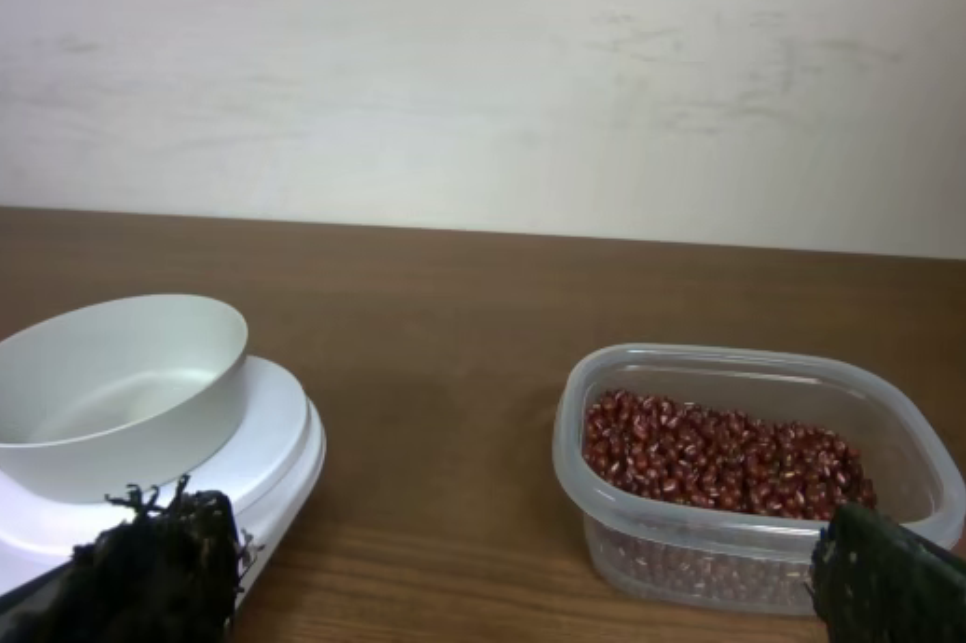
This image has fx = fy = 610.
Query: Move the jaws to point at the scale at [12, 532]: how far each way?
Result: Getting the TCP in line with the scale at [12, 532] takes 22.4cm to the left and 12.3cm down.
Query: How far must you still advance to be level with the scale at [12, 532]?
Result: The approach depth from the fingertips to the scale at [12, 532] is about 11.9cm.
